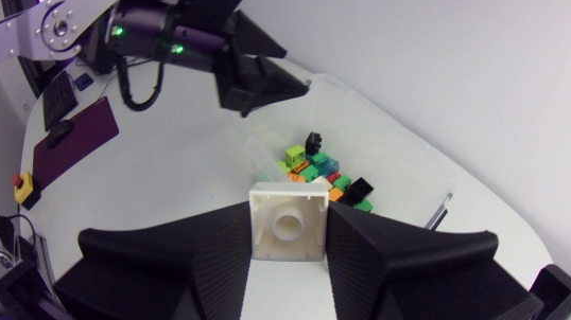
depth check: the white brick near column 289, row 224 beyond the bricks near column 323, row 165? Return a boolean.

False

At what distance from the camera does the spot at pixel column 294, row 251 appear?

Roughly 9.7 cm.

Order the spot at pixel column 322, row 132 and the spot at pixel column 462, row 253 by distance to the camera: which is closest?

The spot at pixel column 462, row 253.

